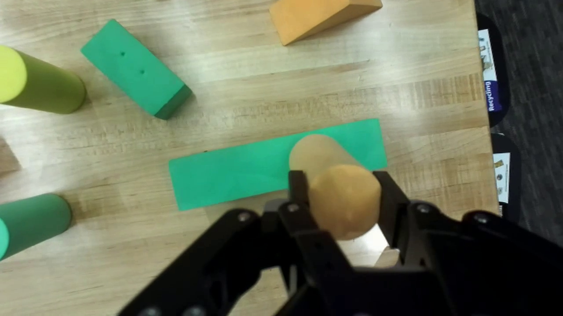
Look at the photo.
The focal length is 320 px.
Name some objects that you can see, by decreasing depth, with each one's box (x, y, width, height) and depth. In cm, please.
1. green rectangular block: [81, 19, 111, 100], 25.2 cm
2. yellow-green cylinder block: [0, 194, 72, 66], 23.0 cm
3. green rectangular block: [169, 119, 218, 92], 22.1 cm
4. yellow-green cylinder block: [0, 45, 86, 69], 21.2 cm

